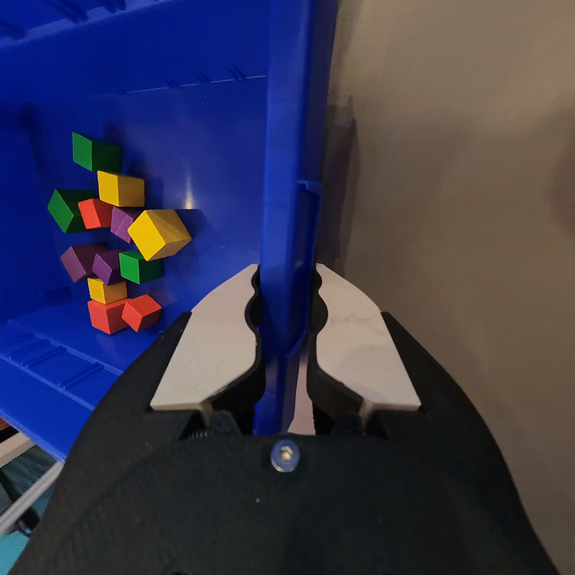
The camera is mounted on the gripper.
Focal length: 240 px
<question>Compare the depth of the cube-filled blue bin at (186, 102) and the spot at (182, 423). Which is farther?</question>
<answer>The cube-filled blue bin at (186, 102)</answer>
<question>Which one is deeper in the image, the spot at (17, 153) or the spot at (27, 526)?</question>
<answer>The spot at (27, 526)</answer>
<question>Is it the spot at (544, 314) or the spot at (185, 281) that's closer to the camera?</question>
<answer>The spot at (544, 314)</answer>
<question>Report the point-to-point distance between the spot at (185, 281) and the cube-filled blue bin at (186, 102).</question>
<answer>4.6 inches</answer>
